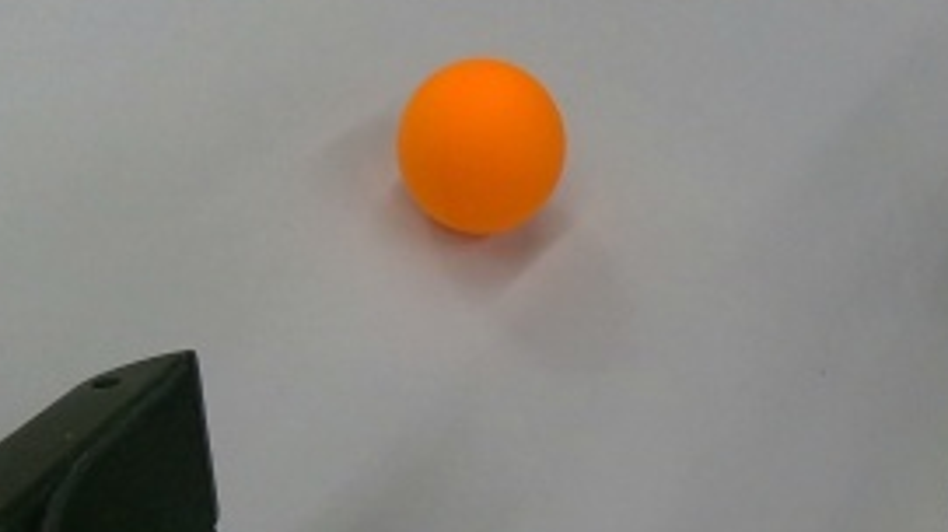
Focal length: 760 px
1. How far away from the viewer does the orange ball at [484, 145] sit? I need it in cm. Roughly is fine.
It's roughly 17 cm from the lens.
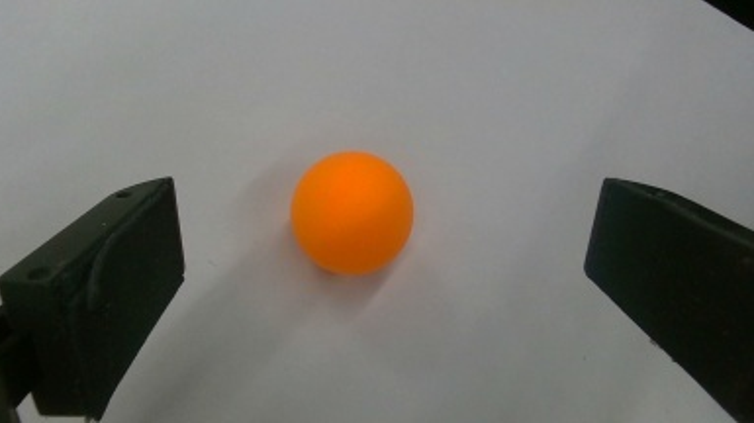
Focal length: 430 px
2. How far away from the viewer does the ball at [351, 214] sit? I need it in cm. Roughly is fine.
It's roughly 13 cm from the lens.
